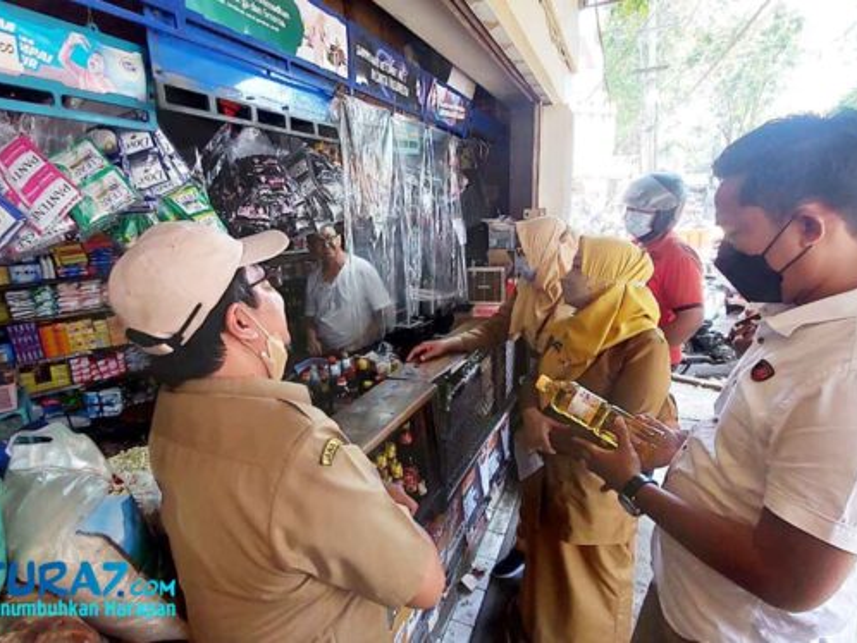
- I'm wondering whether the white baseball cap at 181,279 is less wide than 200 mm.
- Yes.
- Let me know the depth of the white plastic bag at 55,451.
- Roughly 951 mm.
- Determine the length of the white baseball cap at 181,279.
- Roughly 287 mm.
